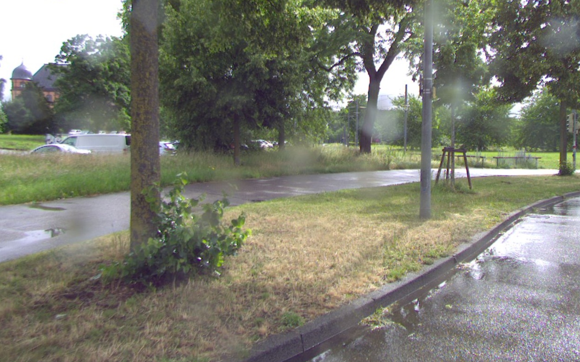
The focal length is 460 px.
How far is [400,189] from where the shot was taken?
1305 cm

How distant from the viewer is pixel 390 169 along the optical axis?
2172 centimetres

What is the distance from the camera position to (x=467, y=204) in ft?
33.3

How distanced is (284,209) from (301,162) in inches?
439

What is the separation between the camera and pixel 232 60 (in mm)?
17497

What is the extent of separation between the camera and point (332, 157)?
2460cm

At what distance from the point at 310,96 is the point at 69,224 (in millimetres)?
23621

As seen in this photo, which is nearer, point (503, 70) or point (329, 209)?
point (329, 209)

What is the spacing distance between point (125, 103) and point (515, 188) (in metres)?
63.9

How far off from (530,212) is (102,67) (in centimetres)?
6341

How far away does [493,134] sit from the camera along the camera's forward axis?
63.0 m

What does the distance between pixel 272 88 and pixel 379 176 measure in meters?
5.31

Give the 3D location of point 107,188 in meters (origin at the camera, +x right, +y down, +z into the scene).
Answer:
(-4.48, 0.15, 11.77)

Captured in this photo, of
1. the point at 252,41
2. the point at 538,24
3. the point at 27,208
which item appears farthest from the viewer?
the point at 538,24

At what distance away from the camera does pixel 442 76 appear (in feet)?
39.4

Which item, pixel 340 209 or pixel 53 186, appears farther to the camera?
pixel 53 186

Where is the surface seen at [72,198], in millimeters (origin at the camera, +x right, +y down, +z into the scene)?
(-4895, 368, 10811)

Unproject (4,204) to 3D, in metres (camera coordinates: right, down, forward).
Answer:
(-5.79, 0.44, 9.84)

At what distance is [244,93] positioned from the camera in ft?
56.2

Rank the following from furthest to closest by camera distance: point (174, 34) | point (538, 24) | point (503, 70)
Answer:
point (503, 70) > point (538, 24) > point (174, 34)

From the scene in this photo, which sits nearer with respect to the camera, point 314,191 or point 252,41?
point 252,41

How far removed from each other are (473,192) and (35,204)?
10.5 meters

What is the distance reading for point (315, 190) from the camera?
1308 cm
